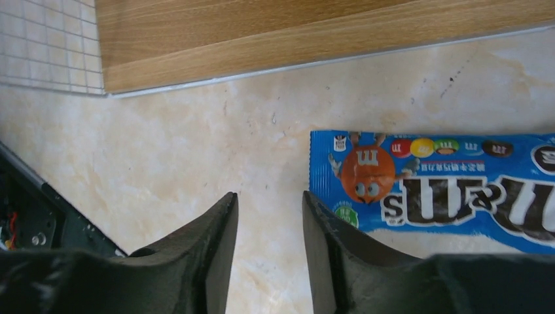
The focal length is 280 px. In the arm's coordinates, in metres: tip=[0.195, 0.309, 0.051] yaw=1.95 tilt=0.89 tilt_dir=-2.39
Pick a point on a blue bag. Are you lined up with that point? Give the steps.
Blue bag: at (445, 190)
Where the gripper would land if lowered straight down: (296, 187)
Gap right in the image ≈ 0.084 m
Gap up in the image ≈ 0.005 m
Image right, in the arm's axes = (cos(yaw), sin(yaw)) = (cos(1.95), sin(1.95)) = (-0.370, 0.929)
Image up, in the arm's axes = (-sin(yaw), cos(yaw)) = (-0.929, -0.370)
Move = gap right · image right + gap up · image up = 0.084 · (-0.370, 0.929) + 0.005 · (-0.929, -0.370) = (-0.036, 0.076) m
Target = tip + move = (0.195, 0.309) + (-0.036, 0.076) = (0.159, 0.385) m
Distance to move = √((-0.036)² + 0.076²) = 0.084 m
Lined up (within 0.02 m)? 0.084 ≥ 0.02, so no
